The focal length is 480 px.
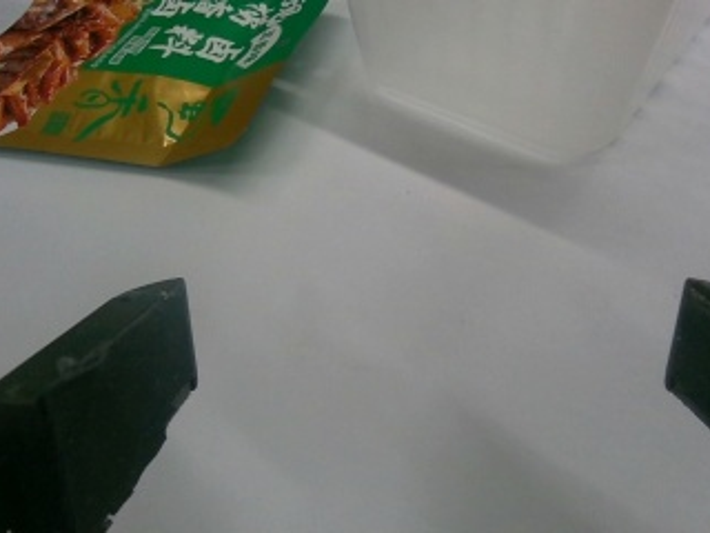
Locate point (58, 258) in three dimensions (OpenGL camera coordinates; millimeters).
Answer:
(-124, 3, -211)

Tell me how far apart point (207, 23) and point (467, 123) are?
0.566ft

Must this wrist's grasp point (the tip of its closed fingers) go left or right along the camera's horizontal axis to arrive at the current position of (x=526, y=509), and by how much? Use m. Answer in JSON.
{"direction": "right", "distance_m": 0.031}

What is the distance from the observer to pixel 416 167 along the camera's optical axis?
0.702 feet

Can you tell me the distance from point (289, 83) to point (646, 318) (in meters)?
0.210

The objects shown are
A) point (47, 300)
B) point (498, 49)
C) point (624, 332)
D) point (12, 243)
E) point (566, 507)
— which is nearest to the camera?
point (566, 507)

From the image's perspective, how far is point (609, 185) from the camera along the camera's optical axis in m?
0.192

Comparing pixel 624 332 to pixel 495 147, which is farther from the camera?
pixel 495 147

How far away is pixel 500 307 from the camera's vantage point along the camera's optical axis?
167 millimetres

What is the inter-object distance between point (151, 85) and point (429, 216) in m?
0.168

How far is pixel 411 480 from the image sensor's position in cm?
13.9

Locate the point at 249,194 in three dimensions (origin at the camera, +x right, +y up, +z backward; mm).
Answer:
(-46, 32, -219)

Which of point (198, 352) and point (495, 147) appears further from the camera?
point (495, 147)

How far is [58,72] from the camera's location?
0.278 metres

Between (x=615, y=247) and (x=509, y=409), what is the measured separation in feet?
0.252

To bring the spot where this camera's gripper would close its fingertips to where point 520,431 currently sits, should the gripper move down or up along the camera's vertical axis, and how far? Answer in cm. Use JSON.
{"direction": "down", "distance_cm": 4.3}

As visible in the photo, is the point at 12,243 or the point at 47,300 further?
the point at 12,243

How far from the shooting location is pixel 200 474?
0.149m

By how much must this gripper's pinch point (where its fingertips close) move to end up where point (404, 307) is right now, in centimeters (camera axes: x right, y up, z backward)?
(0.2, -0.8, -6.1)

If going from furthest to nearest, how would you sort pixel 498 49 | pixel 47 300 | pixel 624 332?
1. pixel 47 300
2. pixel 498 49
3. pixel 624 332

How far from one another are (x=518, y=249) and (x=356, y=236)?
0.209ft

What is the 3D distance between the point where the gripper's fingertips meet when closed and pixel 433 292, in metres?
0.064

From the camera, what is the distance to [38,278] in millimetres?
206

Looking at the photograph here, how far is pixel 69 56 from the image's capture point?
11.28 inches

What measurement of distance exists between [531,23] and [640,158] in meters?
0.082

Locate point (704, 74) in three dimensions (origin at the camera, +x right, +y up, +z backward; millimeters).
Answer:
(173, 95, -226)

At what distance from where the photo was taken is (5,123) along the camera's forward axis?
269 mm
